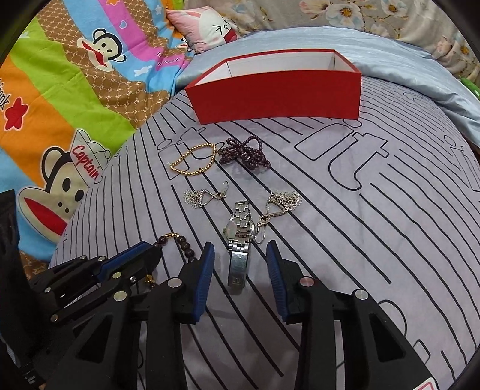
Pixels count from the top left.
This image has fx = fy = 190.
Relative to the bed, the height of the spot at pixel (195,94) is 5.1 cm.
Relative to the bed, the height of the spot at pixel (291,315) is 4.9 cm.
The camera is 12.8 cm above the bed.
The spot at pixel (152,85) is 4.7 cm above the bed.
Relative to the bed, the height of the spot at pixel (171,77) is 4.1 cm.
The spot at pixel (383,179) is 0.0 cm above the bed.
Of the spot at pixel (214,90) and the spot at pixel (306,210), the spot at pixel (214,90) is higher.
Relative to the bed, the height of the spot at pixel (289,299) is 4.6 cm.
